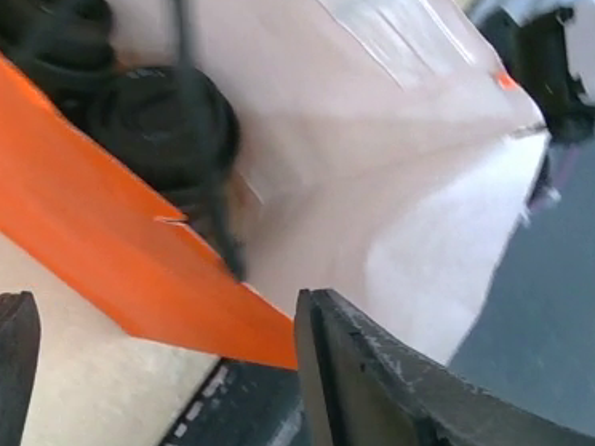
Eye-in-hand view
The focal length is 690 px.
farther target (the point at x=56, y=200, the point at x=523, y=426): the point at x=56, y=200
estimated depth of the point at x=506, y=213: 24.8 cm
the point at x=365, y=406 depth: 11.0 cm
